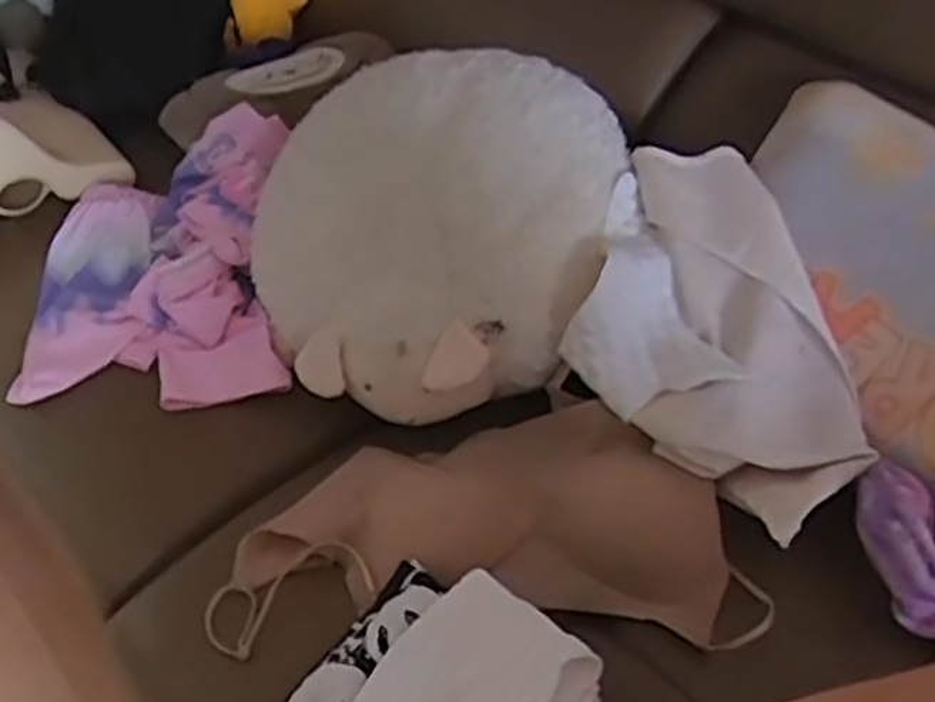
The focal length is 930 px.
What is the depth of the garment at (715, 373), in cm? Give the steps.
Endpoints: (611, 196), (874, 459)
Real span ≈ 28.5 cm
Apparent span = √((874 - 611)² + (459 - 196)²) = 372 px
Depth = focal length · real span / apparent span = 930 · 28.5 / 372 = 71.2 cm
